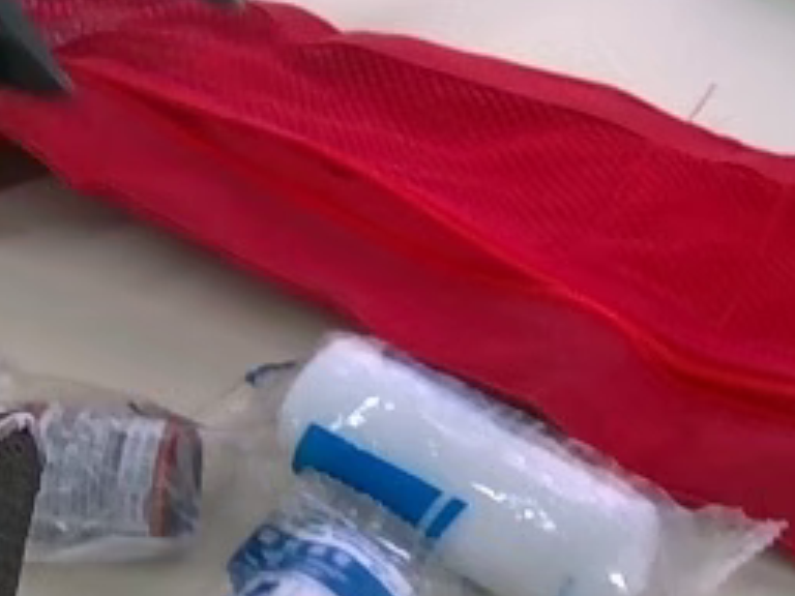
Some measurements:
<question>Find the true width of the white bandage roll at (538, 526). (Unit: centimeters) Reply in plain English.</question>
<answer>Something like 3.3cm.</answer>
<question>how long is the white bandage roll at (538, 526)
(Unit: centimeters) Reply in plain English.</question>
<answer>It's 8.5cm long.</answer>
